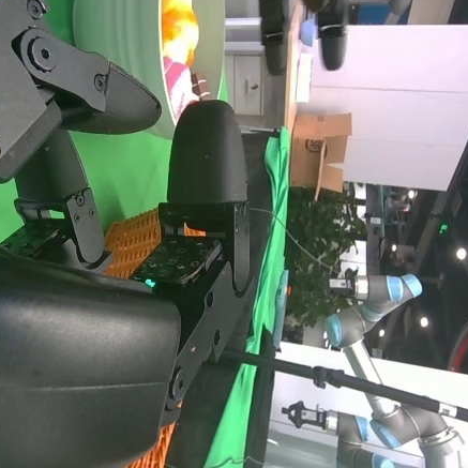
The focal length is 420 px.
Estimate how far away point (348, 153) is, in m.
2.93
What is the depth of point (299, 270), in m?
5.00
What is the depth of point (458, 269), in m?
5.68
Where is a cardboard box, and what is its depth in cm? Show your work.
Position in the image: (317, 136)
Edges: (319, 192), (321, 116)
Size in the image = √((321 - 319)² + (192 - 116)²) = 76 px
Actual size ≈ 49.1 cm
Distance = focal length · actual size / size in the image = 420 · 49.1 / 76 = 271.3 cm
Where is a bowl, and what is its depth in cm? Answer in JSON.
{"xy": [118, 4], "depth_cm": 29.8}
